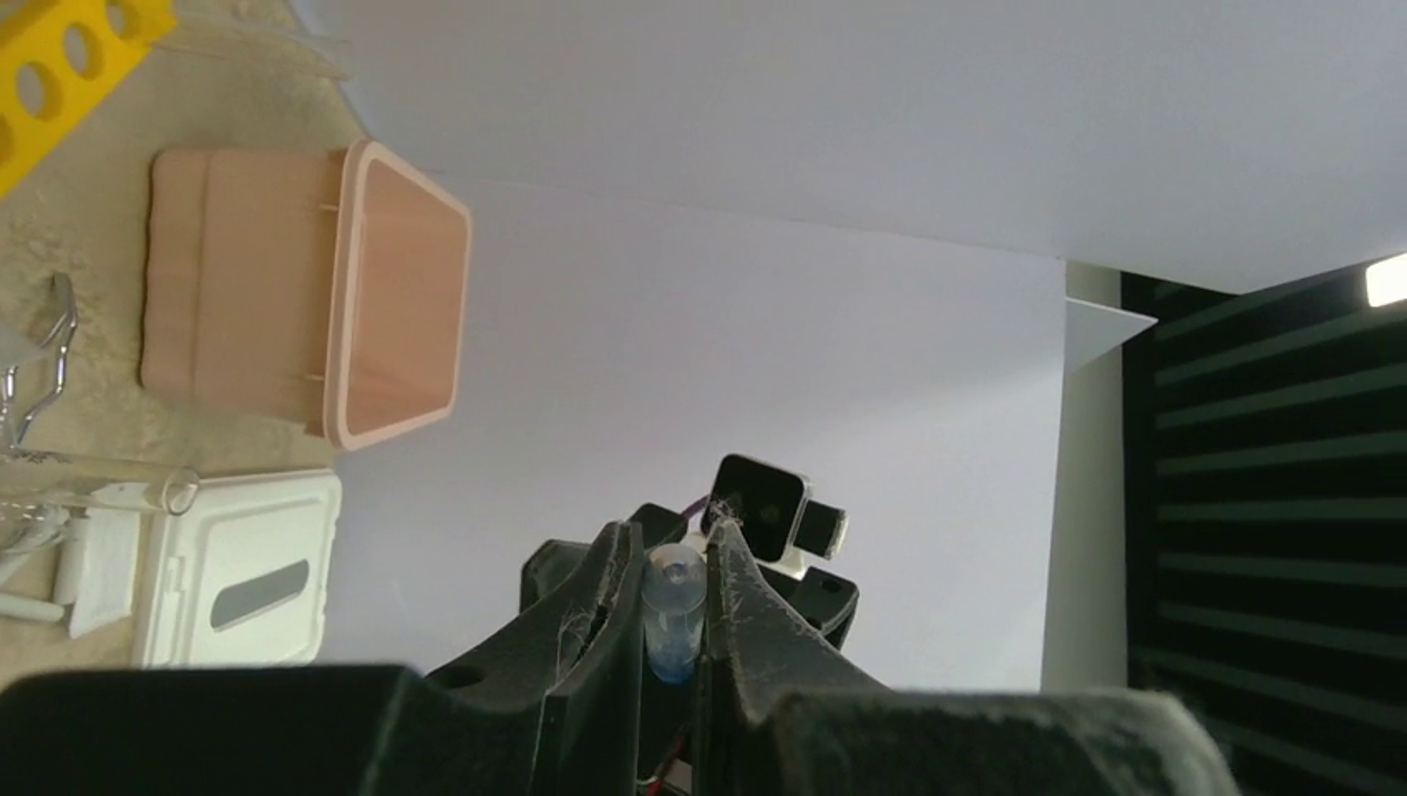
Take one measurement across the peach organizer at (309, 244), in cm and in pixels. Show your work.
Actual size ≈ 17.4 cm
Opposite edges: (299, 422), (314, 154)
Size in pixels = sqrt((314 - 299)^2 + (422 - 154)^2) = 268 px
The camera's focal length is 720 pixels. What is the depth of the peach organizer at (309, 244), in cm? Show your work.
Depth = focal length * actual size / size in pixels = 720 * 17.4 / 268 = 46.7 cm
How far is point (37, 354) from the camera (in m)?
0.396
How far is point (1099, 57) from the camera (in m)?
0.617
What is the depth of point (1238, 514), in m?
2.183
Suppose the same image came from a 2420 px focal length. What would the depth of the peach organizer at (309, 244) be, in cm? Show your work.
Depth = focal length * actual size / size in pixels = 2420 * 17.4 / 268 = 157.1 cm
